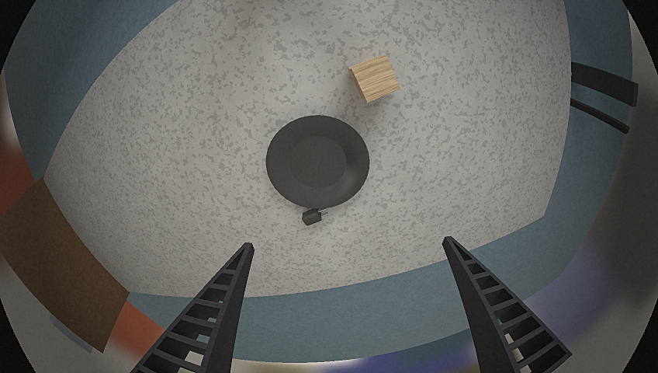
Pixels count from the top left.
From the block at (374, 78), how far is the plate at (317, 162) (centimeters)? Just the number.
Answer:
17.0
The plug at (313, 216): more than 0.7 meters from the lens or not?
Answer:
No
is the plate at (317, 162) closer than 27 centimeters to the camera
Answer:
No
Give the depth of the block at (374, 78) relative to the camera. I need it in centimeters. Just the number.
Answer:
25.2
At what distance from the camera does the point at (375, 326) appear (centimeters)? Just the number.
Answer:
231.5
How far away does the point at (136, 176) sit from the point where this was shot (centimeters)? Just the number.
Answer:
36.7
